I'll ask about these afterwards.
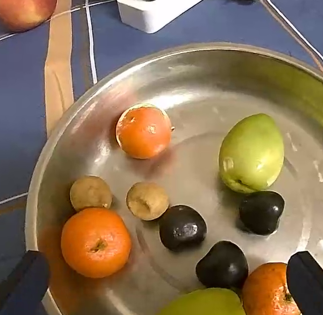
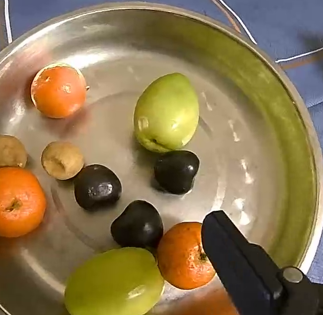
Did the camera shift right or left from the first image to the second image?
right
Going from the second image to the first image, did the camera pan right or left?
left
